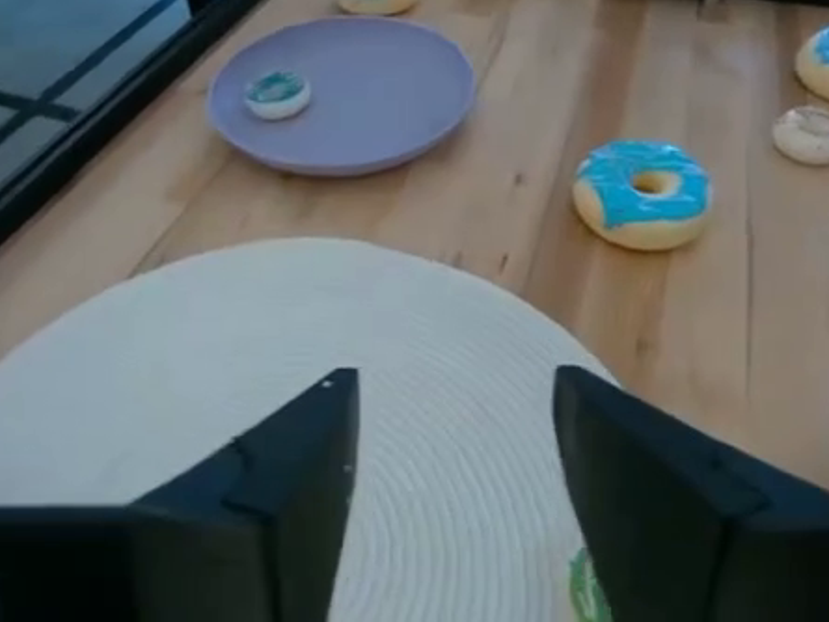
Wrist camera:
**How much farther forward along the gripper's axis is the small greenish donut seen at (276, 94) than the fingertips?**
37.7 centimeters ahead.

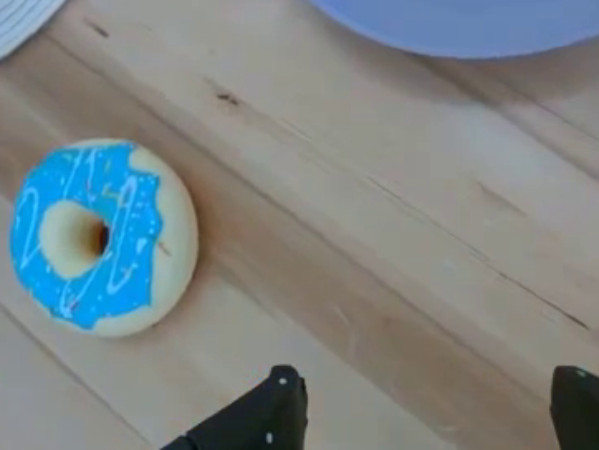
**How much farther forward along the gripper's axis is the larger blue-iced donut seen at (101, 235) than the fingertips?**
12.7 centimeters ahead.

